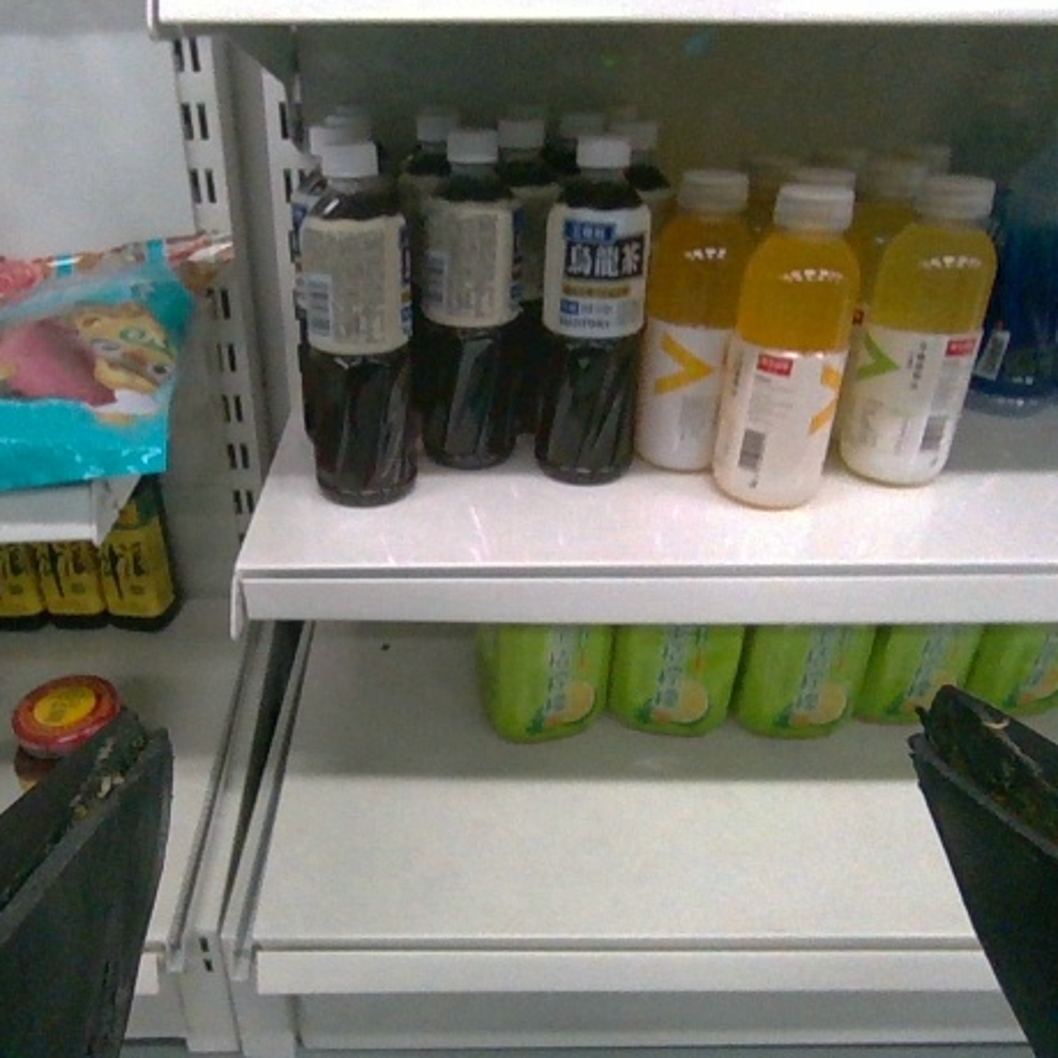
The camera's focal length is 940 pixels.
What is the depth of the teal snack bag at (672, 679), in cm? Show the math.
True size ≈ 9.7 cm
Opposite edges: (609, 679), (734, 679)
Size in the image = 734 - 609 = 125 px
Depth = focal length · true size / size in the image = 940 · 9.7 / 125 = 72.9 cm
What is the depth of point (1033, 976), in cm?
8.4
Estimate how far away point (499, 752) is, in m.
0.751
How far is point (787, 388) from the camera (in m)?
0.525
